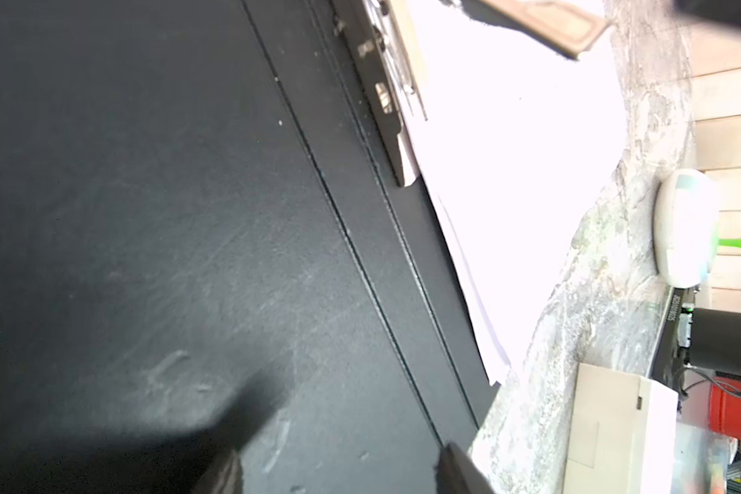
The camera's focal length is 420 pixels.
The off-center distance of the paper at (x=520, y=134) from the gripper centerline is 0.09 meters right.
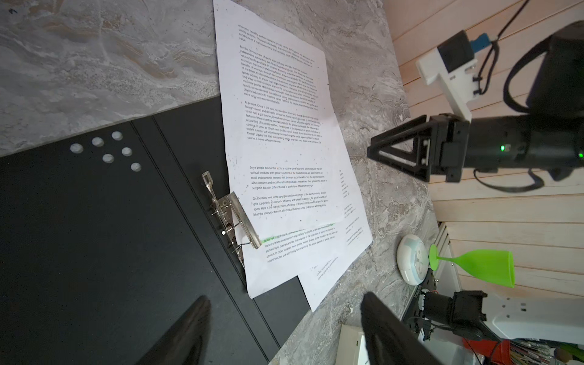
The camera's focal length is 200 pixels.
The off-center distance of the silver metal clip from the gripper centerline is 0.07 meters left.
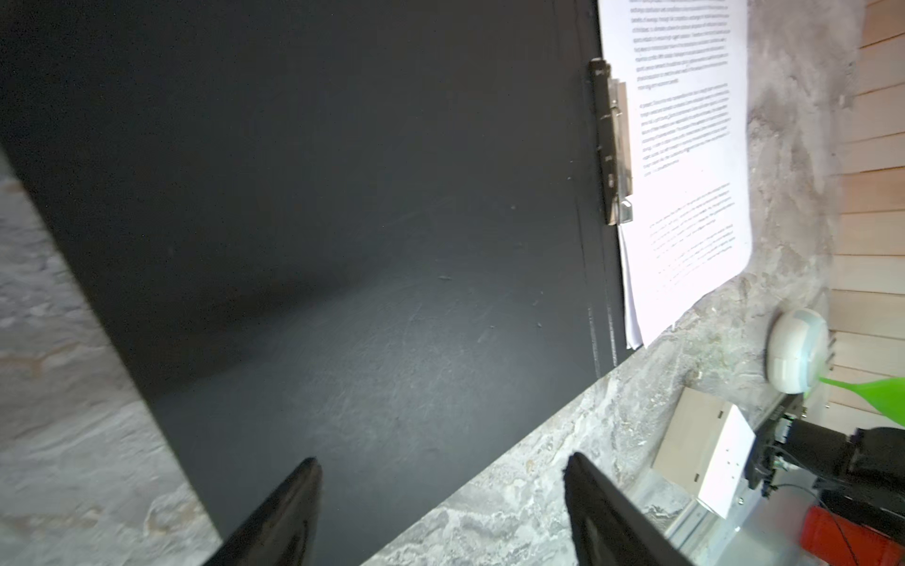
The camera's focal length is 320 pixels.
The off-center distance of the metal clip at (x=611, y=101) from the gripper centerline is 0.11 meters right.
